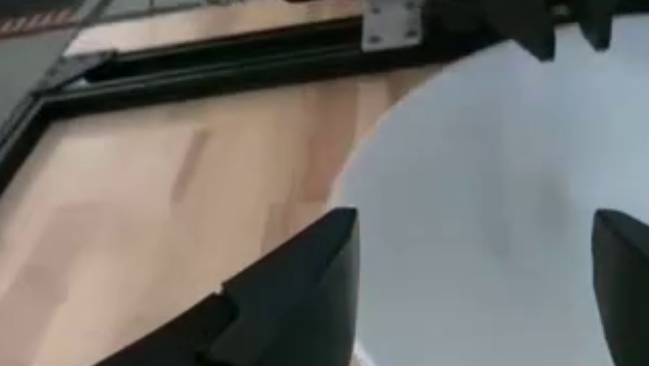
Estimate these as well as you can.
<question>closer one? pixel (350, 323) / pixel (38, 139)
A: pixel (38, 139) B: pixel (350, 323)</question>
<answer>B</answer>
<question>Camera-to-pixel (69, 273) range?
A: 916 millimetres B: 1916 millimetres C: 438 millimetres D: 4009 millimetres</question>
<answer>C</answer>
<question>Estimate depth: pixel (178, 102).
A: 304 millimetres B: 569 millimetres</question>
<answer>B</answer>
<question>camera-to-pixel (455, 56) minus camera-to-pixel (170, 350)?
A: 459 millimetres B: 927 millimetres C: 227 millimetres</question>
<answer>A</answer>
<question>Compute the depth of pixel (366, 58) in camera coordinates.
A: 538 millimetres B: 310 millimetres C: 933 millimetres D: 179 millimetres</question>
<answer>A</answer>
